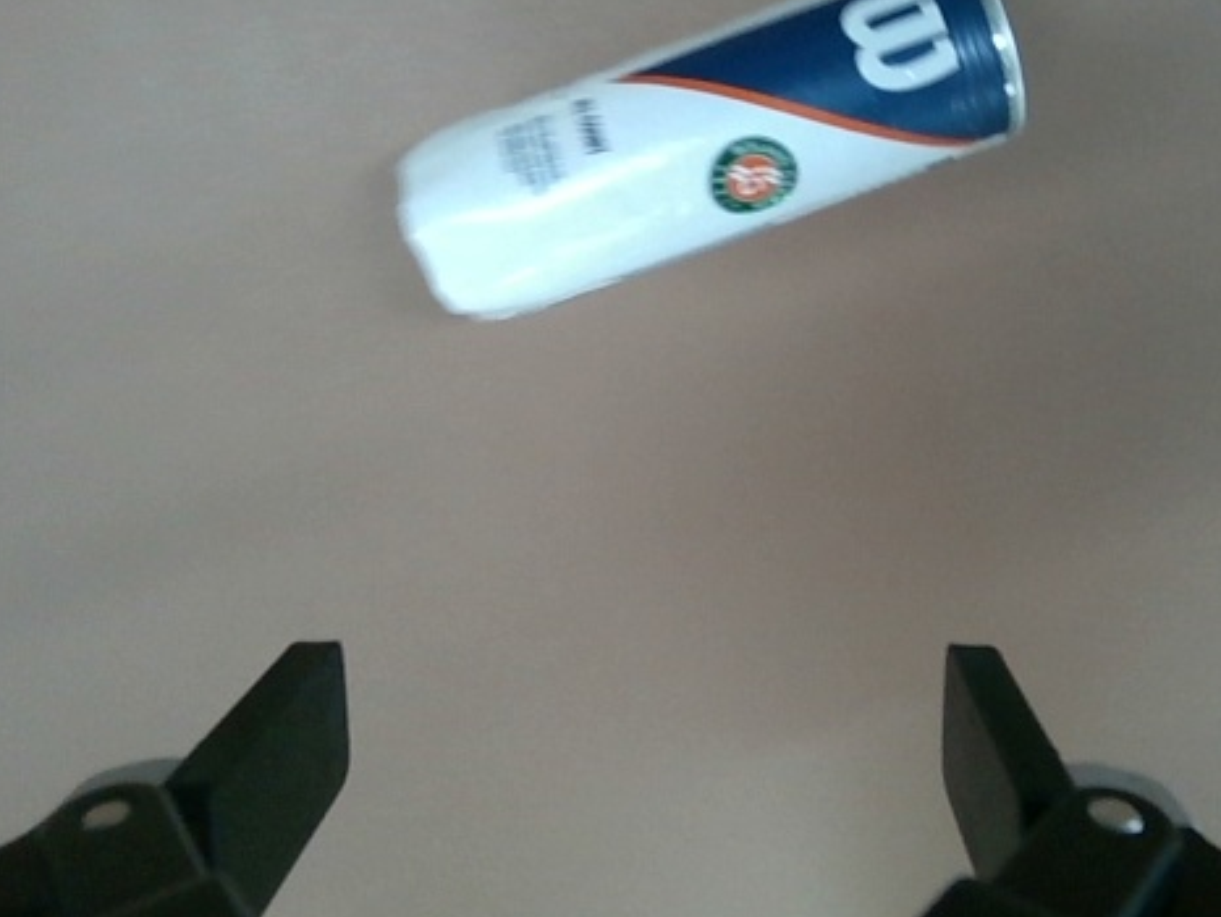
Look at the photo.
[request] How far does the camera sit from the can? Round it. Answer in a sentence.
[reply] From where the picture was taken, the can is about 0.33 metres away.
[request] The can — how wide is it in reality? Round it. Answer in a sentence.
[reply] The can has a width of 0.07 metres.
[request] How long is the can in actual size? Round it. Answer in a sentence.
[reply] The real-world length of the can comes to approximately 0.21 metres.
